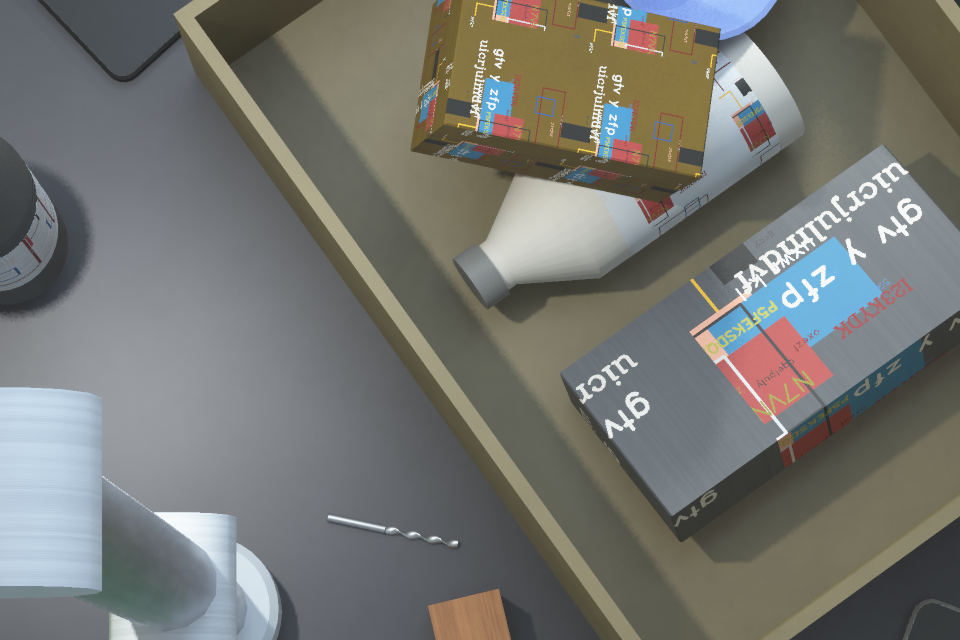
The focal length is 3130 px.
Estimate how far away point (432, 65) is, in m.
1.46
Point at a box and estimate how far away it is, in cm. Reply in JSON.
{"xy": [776, 343], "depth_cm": 149.8}
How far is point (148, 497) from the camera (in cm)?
154.0
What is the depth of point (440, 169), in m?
1.56
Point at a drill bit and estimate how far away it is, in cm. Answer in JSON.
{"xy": [388, 529], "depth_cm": 153.5}
